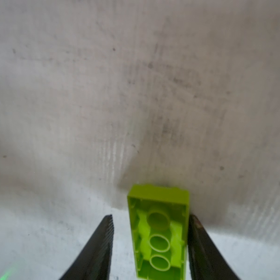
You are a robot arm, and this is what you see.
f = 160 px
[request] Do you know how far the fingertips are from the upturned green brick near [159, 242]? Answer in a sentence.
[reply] The distance separating the upturned green brick near [159, 242] from the fingertips is 0.9 cm.
